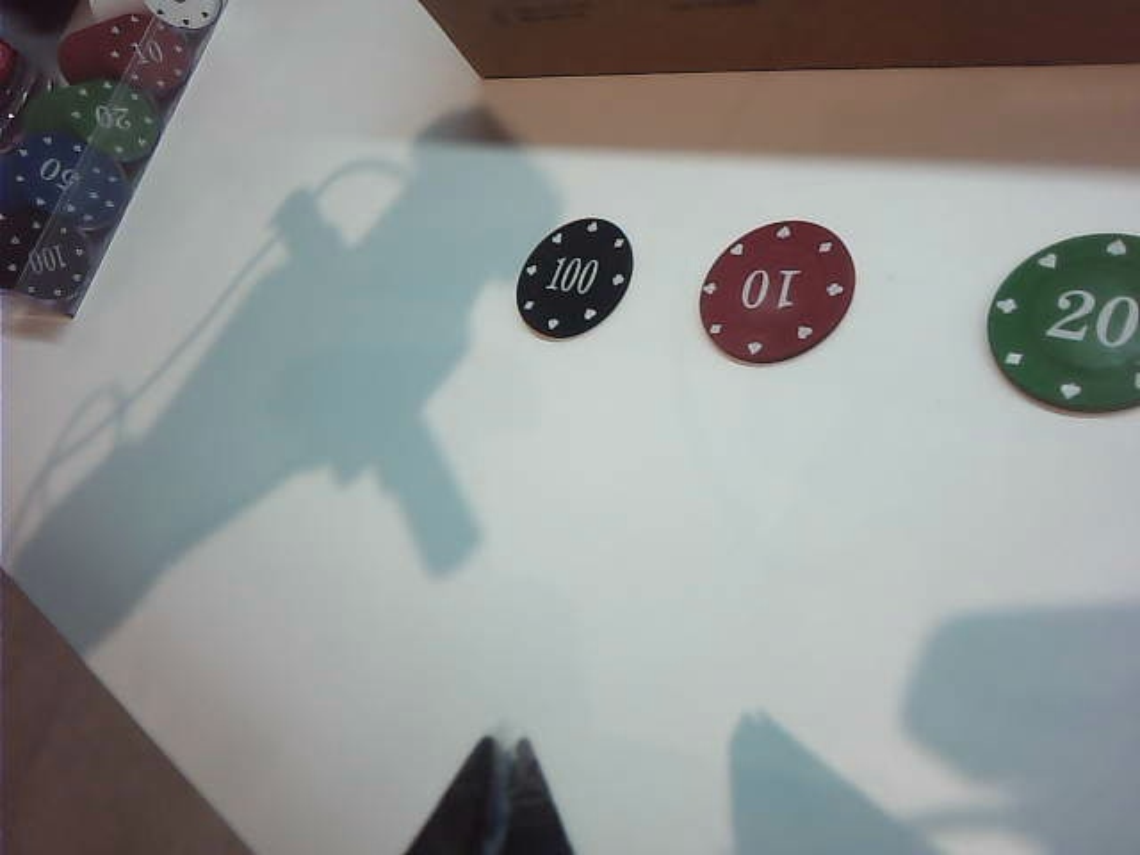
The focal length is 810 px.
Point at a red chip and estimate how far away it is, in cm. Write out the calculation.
Position in the image: (777, 289)
Edge pixels: (711, 336), (843, 248)
Span in the image = √((843 − 711)² + (336 − 248)²) = 159 px
Real span ≈ 3.8 cm
Distance from the camera = focal length × real span / span in the image = 810 × 3.8 / 159 = 19.4 cm
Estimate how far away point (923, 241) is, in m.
0.19
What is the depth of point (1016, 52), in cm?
18.8
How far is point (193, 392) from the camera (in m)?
0.32
